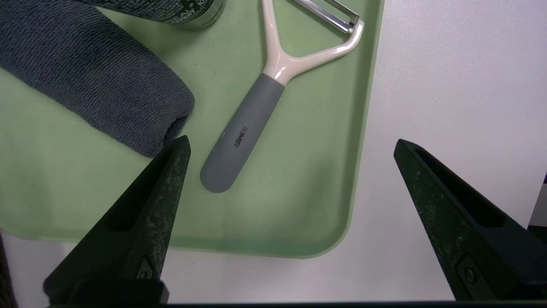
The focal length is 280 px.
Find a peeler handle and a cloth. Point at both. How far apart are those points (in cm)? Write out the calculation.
Peeler handle: pixel (248, 132), depth: about 17.3 cm
Cloth: pixel (94, 81), depth: about 14.5 cm
Gap across the image: about 8.3 cm
Depth gap = 17.3 - 14.5 = 2.8 cm
Distance = sqrt(gap across the image^2 + depth gap^2) = sqrt(8.3^2 + 2.8^2) = 8.8 cm
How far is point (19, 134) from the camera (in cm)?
19.8
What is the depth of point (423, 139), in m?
0.192
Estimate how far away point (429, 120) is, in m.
0.189
